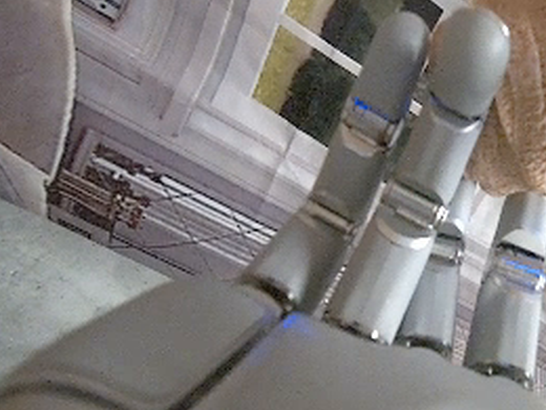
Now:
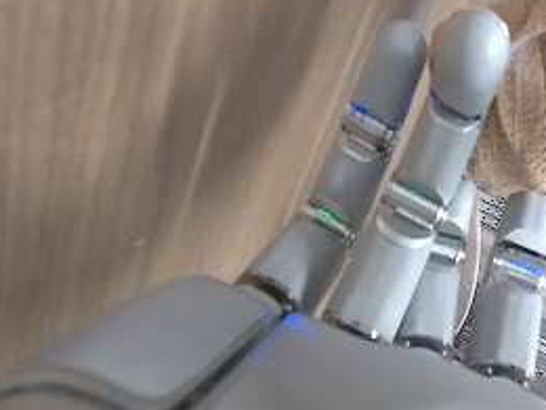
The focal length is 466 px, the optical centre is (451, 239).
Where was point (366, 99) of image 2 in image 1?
moved
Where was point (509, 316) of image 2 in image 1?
moved
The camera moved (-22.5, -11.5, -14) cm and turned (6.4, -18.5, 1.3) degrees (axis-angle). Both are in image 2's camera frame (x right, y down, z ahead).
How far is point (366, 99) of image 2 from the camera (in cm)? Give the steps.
Same point in image 1: it moved, so can't triangulate
Estimated depth ≈ 11.2 cm
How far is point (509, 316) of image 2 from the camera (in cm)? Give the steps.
Same point in image 1: it moved, so can't triangulate
Estimated depth ≈ 12.9 cm
